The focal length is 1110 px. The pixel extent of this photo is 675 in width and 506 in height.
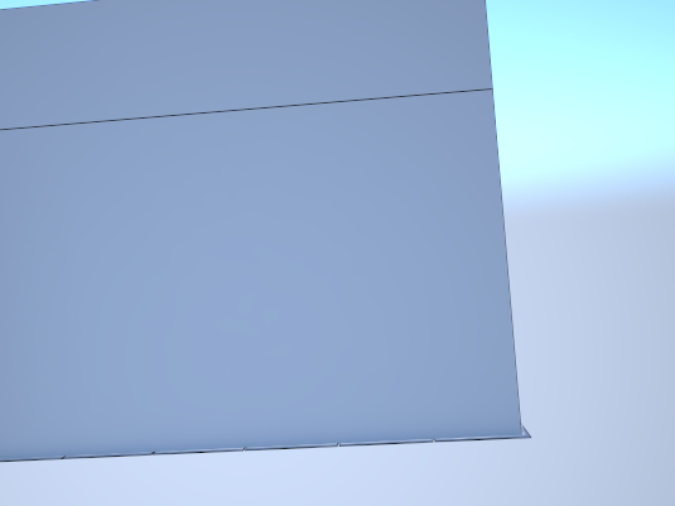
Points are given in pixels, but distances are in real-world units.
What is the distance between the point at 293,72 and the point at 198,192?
1.02 m

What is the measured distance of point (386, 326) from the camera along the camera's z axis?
7.32 metres

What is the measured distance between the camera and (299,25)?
24.0 ft

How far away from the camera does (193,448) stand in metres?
7.38

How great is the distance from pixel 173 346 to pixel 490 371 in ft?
6.77

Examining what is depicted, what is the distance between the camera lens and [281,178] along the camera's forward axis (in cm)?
734

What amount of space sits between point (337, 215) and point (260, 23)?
138cm

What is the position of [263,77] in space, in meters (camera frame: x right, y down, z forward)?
(-0.49, -1.17, 7.33)

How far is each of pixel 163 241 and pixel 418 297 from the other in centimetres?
172

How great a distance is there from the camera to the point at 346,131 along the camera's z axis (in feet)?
24.0

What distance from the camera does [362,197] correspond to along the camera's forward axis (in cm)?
732

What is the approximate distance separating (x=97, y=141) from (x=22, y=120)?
553mm

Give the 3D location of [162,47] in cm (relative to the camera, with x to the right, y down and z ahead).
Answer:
(-118, -138, 736)

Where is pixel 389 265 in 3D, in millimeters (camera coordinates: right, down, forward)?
(334, 80, 7316)

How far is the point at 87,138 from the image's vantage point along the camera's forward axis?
7.39 m

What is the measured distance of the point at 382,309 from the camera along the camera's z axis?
24.0ft

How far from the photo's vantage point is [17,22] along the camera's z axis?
7.40m

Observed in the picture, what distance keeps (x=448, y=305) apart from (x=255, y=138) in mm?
1667
